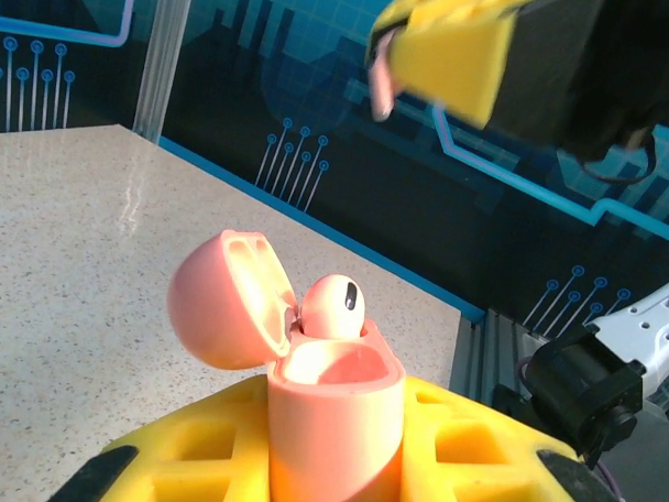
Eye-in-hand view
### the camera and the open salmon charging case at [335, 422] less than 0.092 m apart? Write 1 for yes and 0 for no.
1

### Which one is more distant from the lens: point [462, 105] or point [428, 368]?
I'd go with point [428, 368].

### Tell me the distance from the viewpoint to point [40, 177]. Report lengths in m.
About 0.543 m from the camera.

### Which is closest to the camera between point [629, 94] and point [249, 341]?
Point [249, 341], I think.

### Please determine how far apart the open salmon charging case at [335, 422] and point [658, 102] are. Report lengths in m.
Best guess: 0.167 m.

